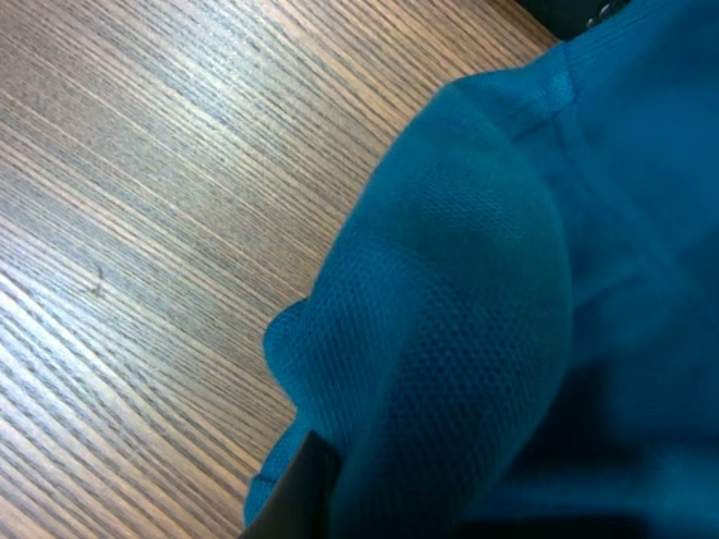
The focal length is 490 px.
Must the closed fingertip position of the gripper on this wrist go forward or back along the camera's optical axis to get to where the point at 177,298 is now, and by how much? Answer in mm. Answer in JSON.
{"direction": "forward", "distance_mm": 79}

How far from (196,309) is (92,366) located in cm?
4.5

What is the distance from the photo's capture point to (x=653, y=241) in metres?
0.16

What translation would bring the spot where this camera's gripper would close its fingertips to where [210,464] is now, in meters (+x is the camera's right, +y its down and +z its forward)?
(-0.055, 0.040, 0.087)

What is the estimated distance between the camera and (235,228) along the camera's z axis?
17.1 cm

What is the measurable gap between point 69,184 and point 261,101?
73mm

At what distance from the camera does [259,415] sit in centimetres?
18.0

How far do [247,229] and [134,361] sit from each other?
6.4 centimetres

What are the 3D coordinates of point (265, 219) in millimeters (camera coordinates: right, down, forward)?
(-33, -18, 171)

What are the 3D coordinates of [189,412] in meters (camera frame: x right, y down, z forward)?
(-0.063, 0.053, 0.179)

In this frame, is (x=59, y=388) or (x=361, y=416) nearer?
(x=361, y=416)

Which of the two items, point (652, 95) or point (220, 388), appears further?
point (220, 388)

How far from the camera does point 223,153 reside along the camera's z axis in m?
0.17

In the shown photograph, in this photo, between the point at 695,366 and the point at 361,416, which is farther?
the point at 695,366

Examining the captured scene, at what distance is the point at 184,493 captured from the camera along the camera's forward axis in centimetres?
18.3

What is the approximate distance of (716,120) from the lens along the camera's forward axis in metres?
0.15

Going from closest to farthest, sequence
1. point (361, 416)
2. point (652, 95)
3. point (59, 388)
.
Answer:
point (361, 416) < point (652, 95) < point (59, 388)

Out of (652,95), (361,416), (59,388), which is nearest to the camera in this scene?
(361,416)

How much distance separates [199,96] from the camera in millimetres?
165

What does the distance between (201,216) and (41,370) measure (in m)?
0.08

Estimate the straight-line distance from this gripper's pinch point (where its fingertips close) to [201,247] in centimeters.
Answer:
10.3

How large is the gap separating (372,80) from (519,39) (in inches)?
2.03

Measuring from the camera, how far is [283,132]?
167mm

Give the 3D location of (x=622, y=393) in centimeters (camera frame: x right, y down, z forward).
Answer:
(9.0, 4.2, 16.5)

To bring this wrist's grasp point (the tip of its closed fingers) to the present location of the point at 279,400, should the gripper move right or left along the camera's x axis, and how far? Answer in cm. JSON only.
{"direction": "left", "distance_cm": 2.8}

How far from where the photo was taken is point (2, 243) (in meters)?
0.17

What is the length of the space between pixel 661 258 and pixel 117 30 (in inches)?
7.84
